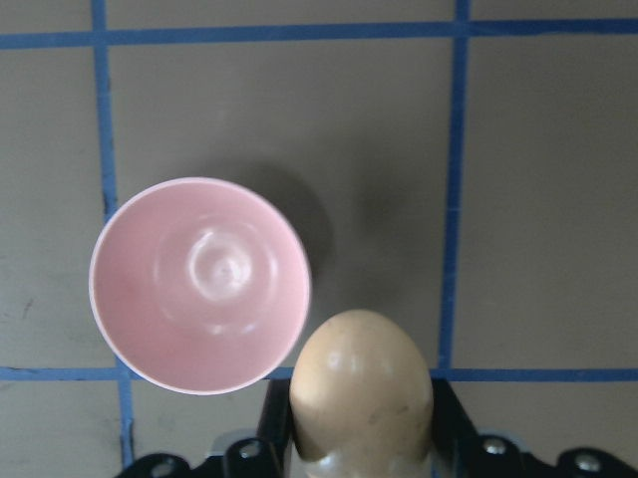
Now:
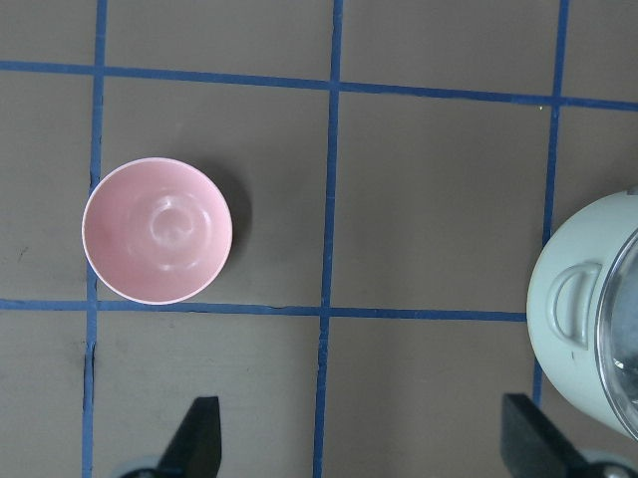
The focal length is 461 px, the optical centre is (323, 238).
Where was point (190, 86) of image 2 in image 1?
[234, 52]
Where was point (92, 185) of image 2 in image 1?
[106, 212]
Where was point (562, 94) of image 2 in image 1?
out of view
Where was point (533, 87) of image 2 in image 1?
out of view
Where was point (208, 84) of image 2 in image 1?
[261, 47]
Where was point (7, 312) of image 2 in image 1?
[17, 383]
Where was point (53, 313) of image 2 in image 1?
[75, 383]
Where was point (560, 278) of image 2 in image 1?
out of view
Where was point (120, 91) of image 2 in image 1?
[132, 68]
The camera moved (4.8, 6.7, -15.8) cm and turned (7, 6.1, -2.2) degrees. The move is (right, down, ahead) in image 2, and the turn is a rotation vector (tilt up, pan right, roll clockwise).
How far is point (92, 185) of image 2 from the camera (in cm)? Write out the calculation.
In image 1: (106, 212)
Lens distortion: small
Corrected for the turn = (106, 212) rotated by (-7, -6.1, 2.2) degrees = (43, 259)
Parallax in y = 259 − 185 = 74 px
Pixels from centre = 259 − 238 = 21 px
Depth = (focal length × move down − pixels from centre × move ahead) ÷ parallax = (461 × 6.7 − 21 × (-15.8)) ÷ 74 = (3088.7 − (-331.8)) ÷ 74 = 3420.5 ÷ 74 = 46.2 cm
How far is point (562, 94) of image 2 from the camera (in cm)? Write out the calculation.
In image 1: out of view, so can't triangulate
Depth ≈ 50.2 cm
